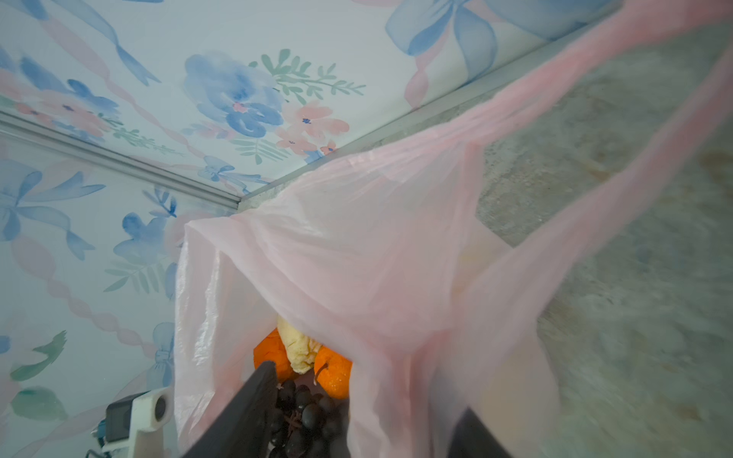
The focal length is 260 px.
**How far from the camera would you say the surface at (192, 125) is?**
44.3 centimetres

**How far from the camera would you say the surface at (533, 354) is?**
17.1 centimetres

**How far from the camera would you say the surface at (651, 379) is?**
13.8 centimetres

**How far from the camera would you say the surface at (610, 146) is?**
17.2 centimetres

